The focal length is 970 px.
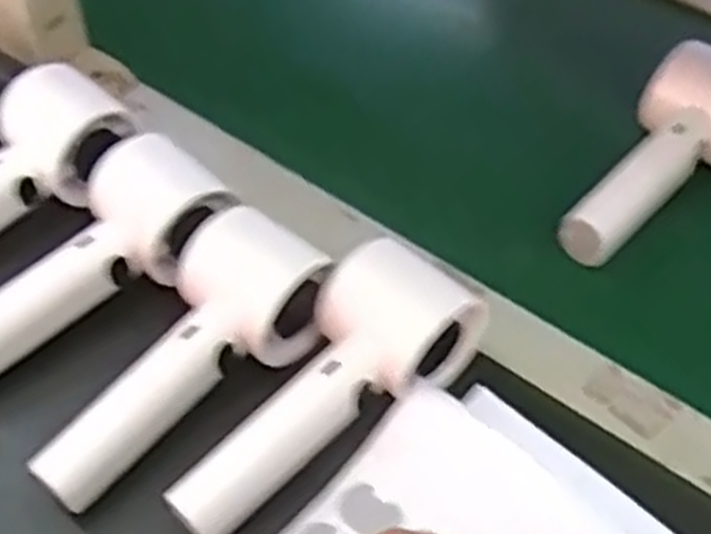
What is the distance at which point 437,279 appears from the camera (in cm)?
41.9

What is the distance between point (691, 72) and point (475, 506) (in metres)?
0.291

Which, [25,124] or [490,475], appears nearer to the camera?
[490,475]

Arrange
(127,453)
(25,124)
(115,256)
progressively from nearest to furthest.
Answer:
1. (127,453)
2. (115,256)
3. (25,124)

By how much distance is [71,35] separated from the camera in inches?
22.88

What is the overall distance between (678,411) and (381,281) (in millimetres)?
150

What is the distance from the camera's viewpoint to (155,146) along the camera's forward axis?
1.549 feet

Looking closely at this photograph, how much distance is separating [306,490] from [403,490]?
4.2cm

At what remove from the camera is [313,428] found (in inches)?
16.28

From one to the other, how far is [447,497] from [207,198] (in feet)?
0.569

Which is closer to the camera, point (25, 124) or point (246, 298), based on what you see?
point (246, 298)

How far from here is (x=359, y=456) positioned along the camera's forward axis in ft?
1.383

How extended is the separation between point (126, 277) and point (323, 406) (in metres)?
0.122

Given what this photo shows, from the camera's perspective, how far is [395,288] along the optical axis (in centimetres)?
42.1

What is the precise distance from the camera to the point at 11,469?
0.423 m

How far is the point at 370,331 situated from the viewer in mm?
418

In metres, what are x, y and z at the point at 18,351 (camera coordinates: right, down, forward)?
(-0.158, 0.040, 0.447)

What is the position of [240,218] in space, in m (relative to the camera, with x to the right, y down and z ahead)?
(-0.053, -0.022, 0.442)

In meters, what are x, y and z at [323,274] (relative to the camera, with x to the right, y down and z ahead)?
(-0.015, 0.004, 0.441)

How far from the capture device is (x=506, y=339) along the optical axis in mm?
466

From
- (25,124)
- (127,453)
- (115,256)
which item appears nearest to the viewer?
(127,453)

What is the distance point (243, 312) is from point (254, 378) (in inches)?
1.43

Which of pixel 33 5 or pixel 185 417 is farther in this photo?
pixel 33 5
